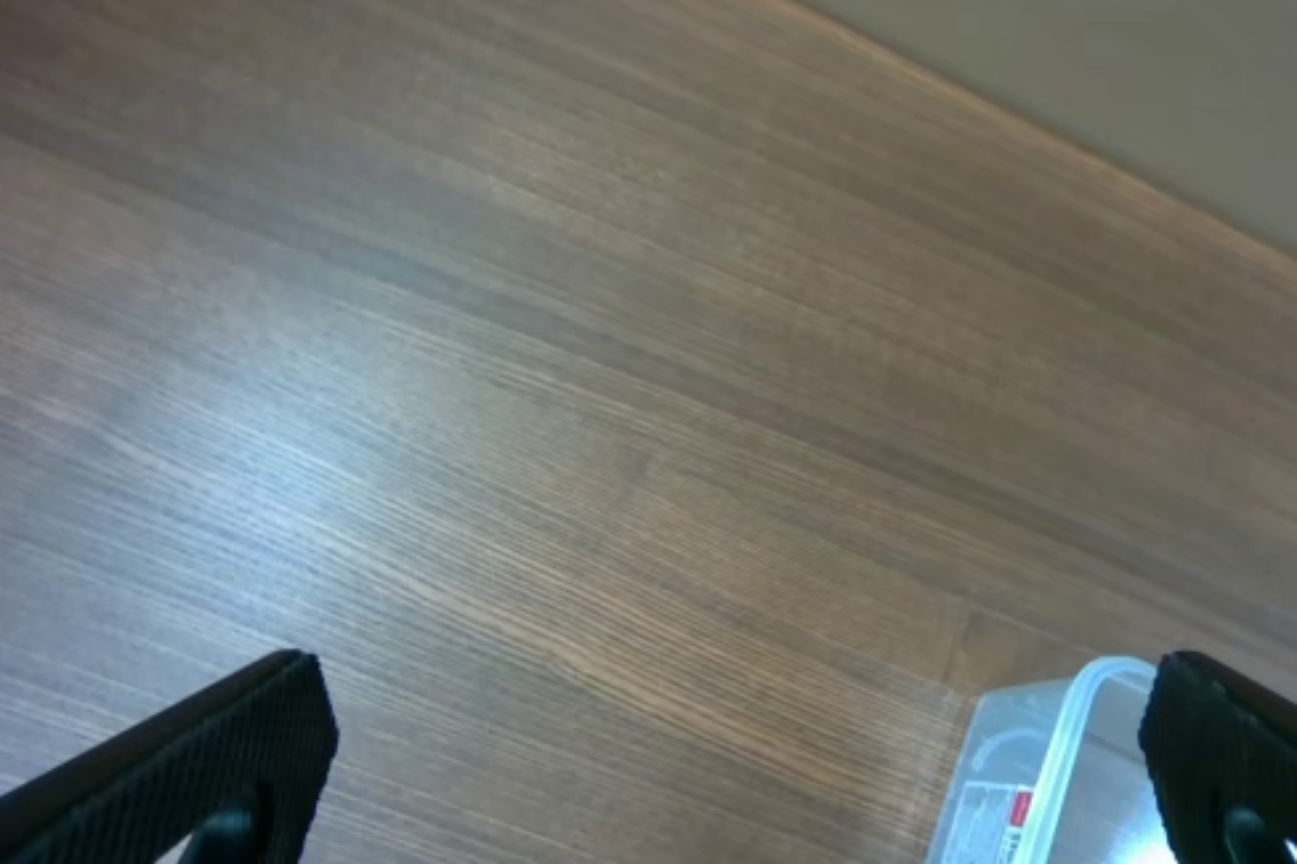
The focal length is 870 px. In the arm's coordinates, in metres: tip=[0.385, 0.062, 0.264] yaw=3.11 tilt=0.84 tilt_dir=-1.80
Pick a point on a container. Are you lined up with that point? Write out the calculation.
Container: pixel (1048, 801)
Spot straight below the gripper: (598, 708)
Error right in the picture ~ 0.138 m
Error up in the picture ~ -0.028 m
Picture right, in the arm's axes = (cos(yaw), sin(yaw)) = (cos(3.11), sin(3.11)) = (-1.000, 0.032)
Picture up, in the arm's axes = (-sin(yaw), cos(yaw)) = (-0.032, -1.000)
Move = error right * picture right + error up * picture up = 0.138 * (-1.000, 0.032) + (-0.028) * (-0.032, -1.000) = (-0.137, 0.032) m
Goal = tip + move = (0.385, 0.062) + (-0.137, 0.032) = (0.248, 0.094) m
Length of the move = sqrt((-0.137)**2 + 0.032**2) = 0.141 m
Lined up (within 0.02 m)? 0.141 >= 0.02, so no
